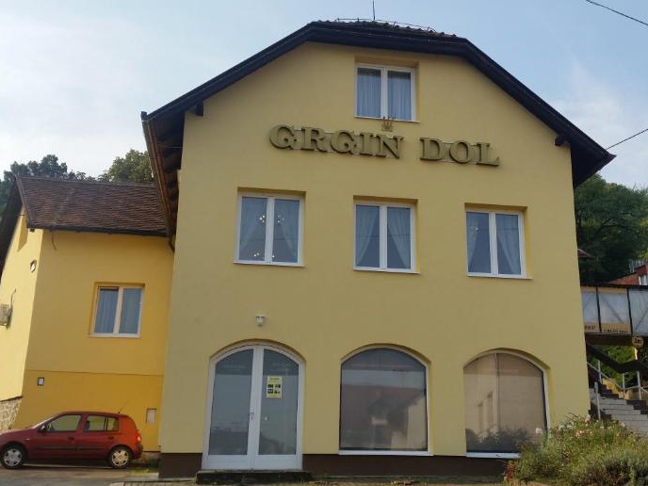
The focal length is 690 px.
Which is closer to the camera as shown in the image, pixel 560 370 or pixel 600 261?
pixel 560 370

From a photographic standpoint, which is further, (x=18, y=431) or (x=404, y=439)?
(x=18, y=431)

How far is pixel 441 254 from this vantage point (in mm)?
14130

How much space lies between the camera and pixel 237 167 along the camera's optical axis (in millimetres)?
14013

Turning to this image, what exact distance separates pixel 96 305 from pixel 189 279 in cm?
726

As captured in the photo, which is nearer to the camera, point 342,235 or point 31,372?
point 342,235

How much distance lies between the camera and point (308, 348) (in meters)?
13.2

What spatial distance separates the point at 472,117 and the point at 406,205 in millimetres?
2638

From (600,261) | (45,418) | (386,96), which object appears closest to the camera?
(386,96)

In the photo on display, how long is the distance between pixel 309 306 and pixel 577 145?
7223mm

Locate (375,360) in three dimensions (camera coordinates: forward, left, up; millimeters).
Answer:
(13539, -1019, -2319)

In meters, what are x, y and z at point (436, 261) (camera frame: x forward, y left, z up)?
(14.07, -2.33, -0.38)

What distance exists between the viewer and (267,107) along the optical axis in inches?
572

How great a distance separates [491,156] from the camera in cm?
1494

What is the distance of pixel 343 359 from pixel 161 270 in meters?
8.27

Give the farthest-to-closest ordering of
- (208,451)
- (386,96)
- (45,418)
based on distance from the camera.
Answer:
1. (45,418)
2. (386,96)
3. (208,451)

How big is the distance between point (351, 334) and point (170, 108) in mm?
5730

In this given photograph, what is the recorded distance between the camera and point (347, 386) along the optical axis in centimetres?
1331

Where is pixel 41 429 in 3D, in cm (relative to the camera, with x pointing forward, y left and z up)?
(1667, 664, -439)

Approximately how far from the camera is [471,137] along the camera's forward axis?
15.1 metres

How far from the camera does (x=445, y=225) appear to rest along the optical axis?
1435 cm

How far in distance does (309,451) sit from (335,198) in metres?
5.00

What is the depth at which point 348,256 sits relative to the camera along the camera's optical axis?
45.5ft
